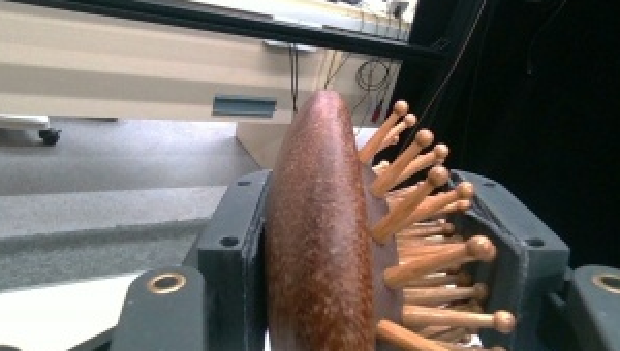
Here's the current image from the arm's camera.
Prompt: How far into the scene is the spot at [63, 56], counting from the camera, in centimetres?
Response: Roughly 113.6cm from the viewpoint.

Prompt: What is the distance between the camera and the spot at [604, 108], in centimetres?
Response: 112.0cm, roughly.

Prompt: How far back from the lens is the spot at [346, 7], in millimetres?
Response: It's 1427mm away.

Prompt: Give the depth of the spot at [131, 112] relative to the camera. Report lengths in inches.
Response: Estimated at 51.1in.

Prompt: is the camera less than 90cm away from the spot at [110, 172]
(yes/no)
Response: no

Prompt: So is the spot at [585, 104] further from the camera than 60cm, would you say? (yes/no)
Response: yes

